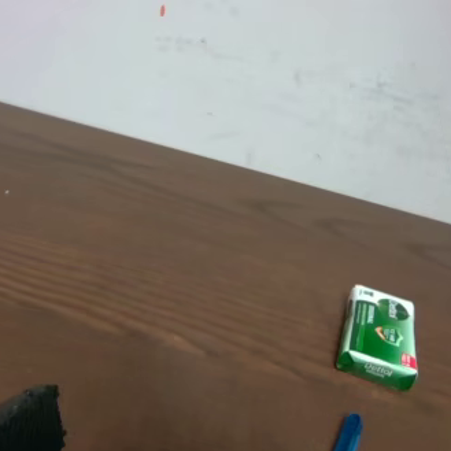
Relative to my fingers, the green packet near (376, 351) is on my right.
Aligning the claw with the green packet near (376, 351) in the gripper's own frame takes 8 cm to the right and 14 cm down.
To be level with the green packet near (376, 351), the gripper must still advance 19 cm.
